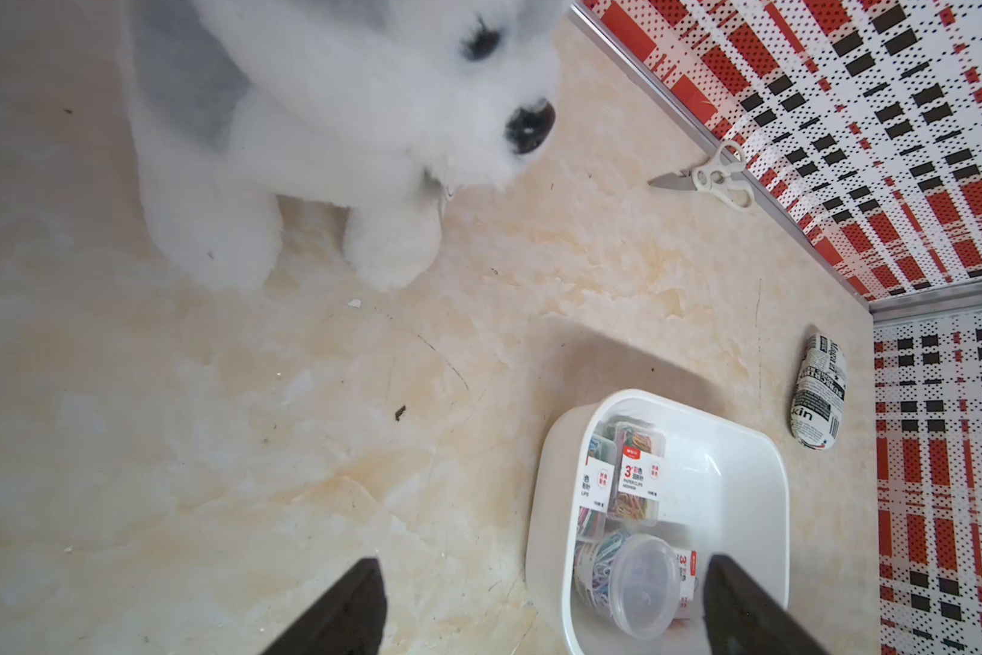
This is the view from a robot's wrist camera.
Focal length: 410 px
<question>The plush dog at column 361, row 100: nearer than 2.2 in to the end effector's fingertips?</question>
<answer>no</answer>
